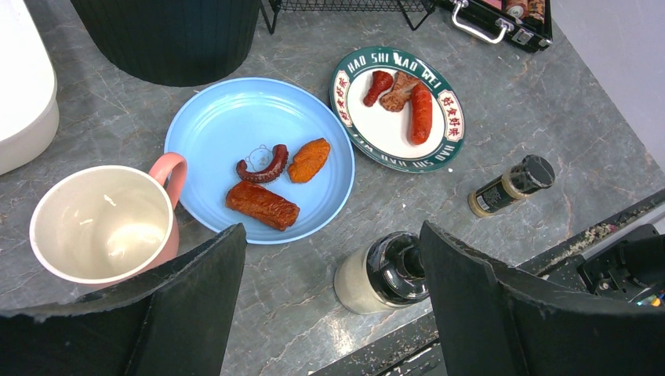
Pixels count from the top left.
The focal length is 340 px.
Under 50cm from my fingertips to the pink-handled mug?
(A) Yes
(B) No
(A) Yes
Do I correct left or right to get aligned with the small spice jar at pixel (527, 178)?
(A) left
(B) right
(B) right
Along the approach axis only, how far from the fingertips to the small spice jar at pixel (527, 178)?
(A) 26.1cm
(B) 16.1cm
(B) 16.1cm
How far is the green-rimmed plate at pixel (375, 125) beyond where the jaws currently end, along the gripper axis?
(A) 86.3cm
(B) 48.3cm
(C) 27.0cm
(C) 27.0cm
